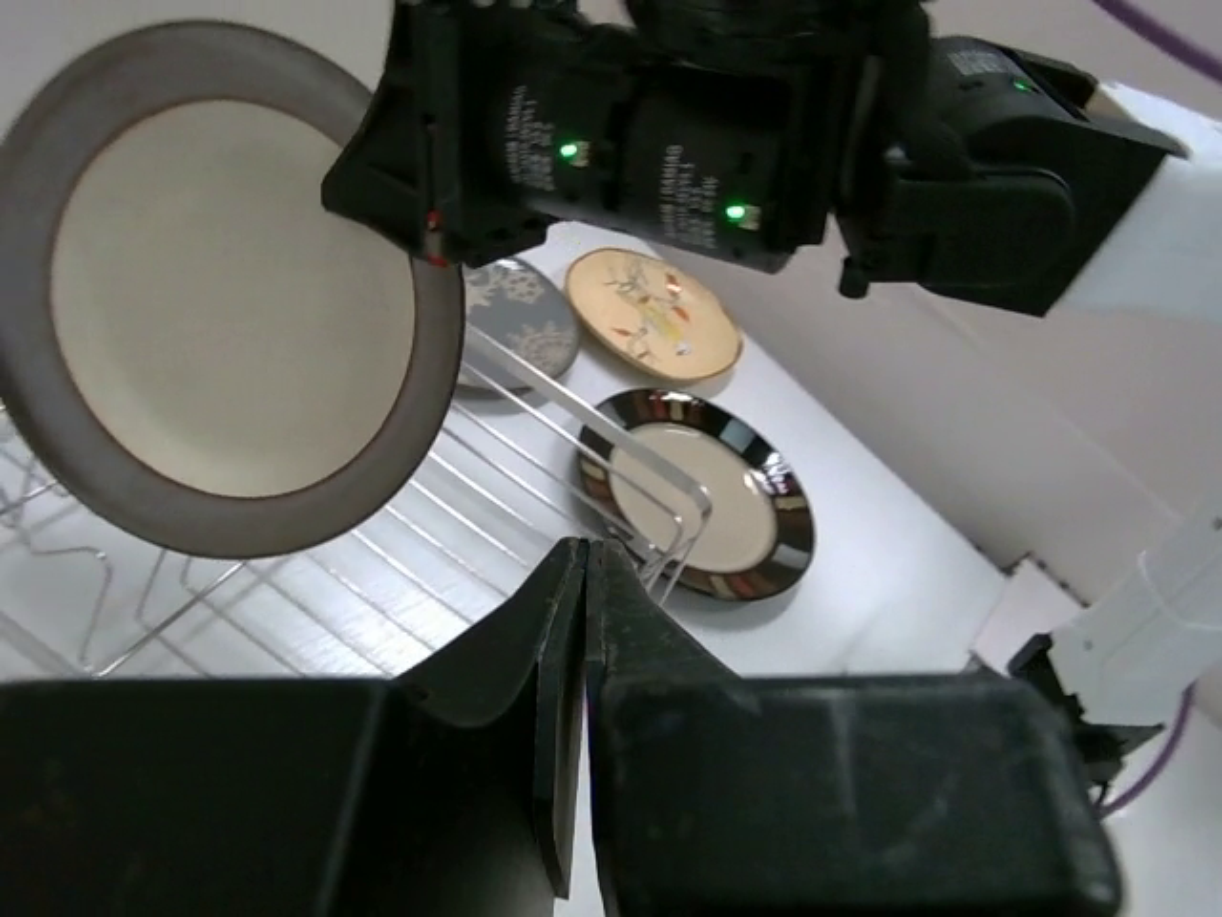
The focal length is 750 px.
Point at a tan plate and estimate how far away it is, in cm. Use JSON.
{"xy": [646, 310], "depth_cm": 79.8}
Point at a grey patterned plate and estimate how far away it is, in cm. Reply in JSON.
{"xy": [516, 304], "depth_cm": 71.3}
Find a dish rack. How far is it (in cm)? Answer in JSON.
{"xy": [100, 602], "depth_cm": 40.4}
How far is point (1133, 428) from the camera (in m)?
0.693
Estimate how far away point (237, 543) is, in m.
0.332
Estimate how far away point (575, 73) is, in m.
0.231
